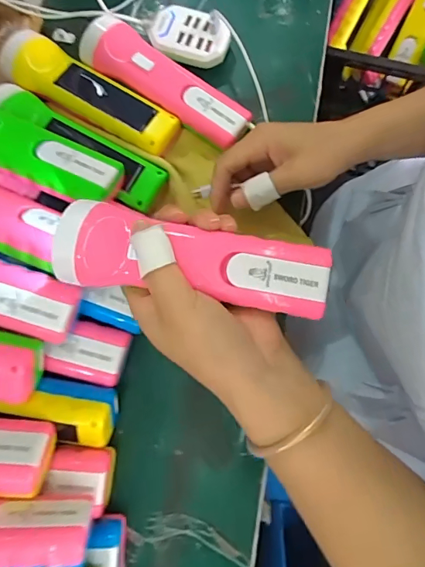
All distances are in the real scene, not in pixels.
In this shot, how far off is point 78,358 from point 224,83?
0.890 feet

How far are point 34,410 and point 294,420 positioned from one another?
0.608ft

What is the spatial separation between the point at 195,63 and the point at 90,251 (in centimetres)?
22.8

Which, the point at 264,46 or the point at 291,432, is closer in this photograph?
the point at 291,432

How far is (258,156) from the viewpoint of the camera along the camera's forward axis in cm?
32.1

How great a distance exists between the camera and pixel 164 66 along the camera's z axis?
36.3cm

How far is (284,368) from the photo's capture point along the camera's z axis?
266 mm

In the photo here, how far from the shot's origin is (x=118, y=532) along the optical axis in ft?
1.133

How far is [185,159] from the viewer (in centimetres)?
38.7

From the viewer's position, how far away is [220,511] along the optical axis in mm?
366

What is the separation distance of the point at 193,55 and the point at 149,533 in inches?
15.55

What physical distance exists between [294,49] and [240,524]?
415 mm

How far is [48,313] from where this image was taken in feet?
1.047

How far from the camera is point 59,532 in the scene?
30.8cm

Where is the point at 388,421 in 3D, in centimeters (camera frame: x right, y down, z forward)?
(14.7, 10.6, 36.7)

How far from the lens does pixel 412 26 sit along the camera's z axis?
1.557ft

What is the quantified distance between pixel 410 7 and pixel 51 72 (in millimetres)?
446

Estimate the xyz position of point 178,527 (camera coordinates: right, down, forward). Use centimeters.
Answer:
(-2.1, 17.2, 36.7)

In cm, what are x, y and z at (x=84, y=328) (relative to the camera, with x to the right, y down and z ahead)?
(-9.4, 2.8, 35.6)
